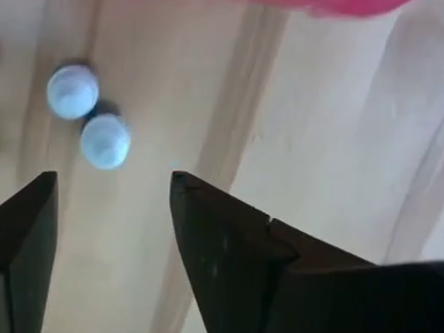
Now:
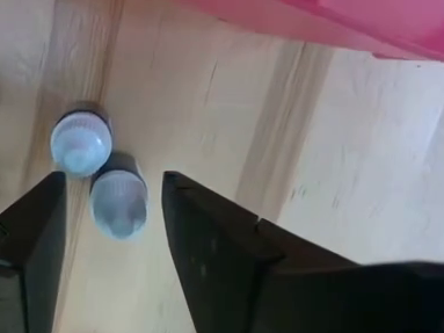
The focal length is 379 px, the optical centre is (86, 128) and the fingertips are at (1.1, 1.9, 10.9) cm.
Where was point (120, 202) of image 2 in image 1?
[107, 138]
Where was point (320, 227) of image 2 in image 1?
[276, 165]
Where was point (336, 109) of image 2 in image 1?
[292, 60]
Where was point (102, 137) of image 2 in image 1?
[91, 88]
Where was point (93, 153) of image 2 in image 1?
[83, 100]
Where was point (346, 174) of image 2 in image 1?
[299, 118]
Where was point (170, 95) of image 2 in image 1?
[151, 51]
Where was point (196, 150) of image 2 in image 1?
[172, 99]
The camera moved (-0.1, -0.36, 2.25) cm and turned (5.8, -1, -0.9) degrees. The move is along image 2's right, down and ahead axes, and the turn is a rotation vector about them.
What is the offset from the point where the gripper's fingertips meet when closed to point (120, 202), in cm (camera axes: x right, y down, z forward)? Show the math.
In image 1: (107, 138)
Lens distortion: small
Corrected for the turn = (107, 138) rotated by (-5.8, 1, 0.9) degrees = (113, 177)
Shift in y = 177 − 202 = -25 px
Pixels from centre = 177 − 128 = 49 px
Depth = (focal length × move down − pixels from centre × move ahead) / shift = (379 × (-0.36) − 49 × 2.25) / (-25) = (-136.44 − 110.25) / (-25) = -246.69 / (-25) = 9.9 cm
Right of the camera = (x − centre x) × depth / focal length = (120 − 86) × 9.9 / 379 = 0.9 cm
Down from the camera = (y − centre y) × depth / focal length = (202 − 128) × 9.9 / 379 = 1.9 cm
From the fingertips = (right, down, depth) − fingertips = (0.9, 1.9, 9.9) − (1.1, 1.9, 10.9) = (-0.2, 0.0, -1.0) cm
Between the fingers? yes
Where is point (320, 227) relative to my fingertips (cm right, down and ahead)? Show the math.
In image 1: (276, 165)
Lens distortion: small
Corrected for the turn = (276, 165) rotated by (-5.8, 1, 0.9) degrees = (286, 208)
Shift in x = 286 − 320 = -34 px
Pixels from centre = 286 − 86 = 200 px
Depth = (focal length × move right − pixels from centre × move ahead) / shift = (379 × (-0.1) − 200 × 2.25) / (-34) = (-37.9 − 450) / (-34) = -487.9 / (-34) = 14.3 cm
Right of the camera = (x − centre x) × depth / focal length = (320 − 86) × 14.3 / 379 = 8.8 cm
Down from the camera = (y − centre y) × depth / focal length = (227 − 128) × 14.3 / 379 = 3.7 cm
From the fingertips = (right, down, depth) − fingertips = (8.8, 3.7, 14.3) − (1.1, 1.9, 10.9) = (7.7, 1.8, 3.4) cm
Between the fingers? no
